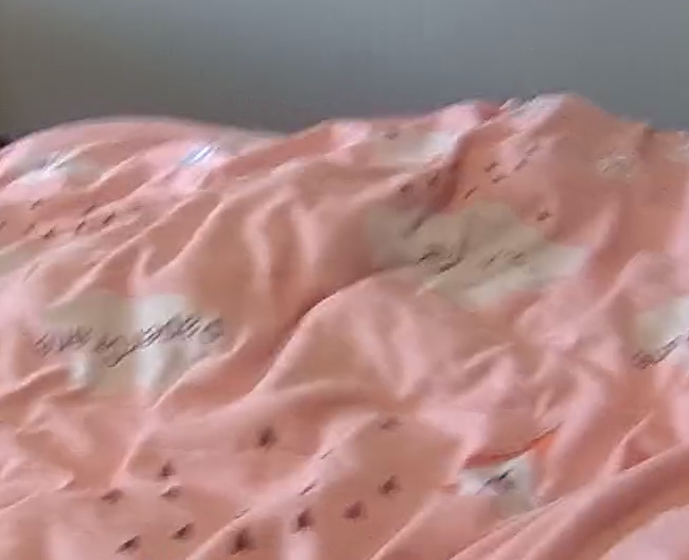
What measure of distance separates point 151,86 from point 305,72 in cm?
41.1

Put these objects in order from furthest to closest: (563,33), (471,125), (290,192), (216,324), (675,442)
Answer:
(563,33), (471,125), (290,192), (216,324), (675,442)

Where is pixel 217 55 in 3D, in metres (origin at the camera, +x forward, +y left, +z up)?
(1.983, 0.297, 0.582)

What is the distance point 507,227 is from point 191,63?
4.576ft

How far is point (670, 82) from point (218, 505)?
1739 millimetres

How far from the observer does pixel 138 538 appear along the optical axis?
0.438 metres

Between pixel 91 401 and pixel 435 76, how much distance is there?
1.515 metres

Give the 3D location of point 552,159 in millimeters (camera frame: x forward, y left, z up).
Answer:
(898, -244, 144)

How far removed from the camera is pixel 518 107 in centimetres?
109.0

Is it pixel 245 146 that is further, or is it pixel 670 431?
pixel 245 146

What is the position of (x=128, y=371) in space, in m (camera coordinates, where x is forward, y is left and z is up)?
(0.641, 0.178, -0.075)

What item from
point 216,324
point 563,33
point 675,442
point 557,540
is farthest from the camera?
point 563,33

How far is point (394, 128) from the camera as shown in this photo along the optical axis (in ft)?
3.609

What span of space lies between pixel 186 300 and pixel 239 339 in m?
0.064

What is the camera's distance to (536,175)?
870 millimetres

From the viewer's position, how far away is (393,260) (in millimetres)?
758

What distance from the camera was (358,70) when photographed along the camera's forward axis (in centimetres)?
195.4

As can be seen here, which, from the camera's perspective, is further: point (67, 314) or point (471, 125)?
point (471, 125)

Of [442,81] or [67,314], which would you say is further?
[442,81]

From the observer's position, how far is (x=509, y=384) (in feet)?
1.929

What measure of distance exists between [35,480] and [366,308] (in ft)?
0.999

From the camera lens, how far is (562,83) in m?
1.885

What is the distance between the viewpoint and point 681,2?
1.740 meters
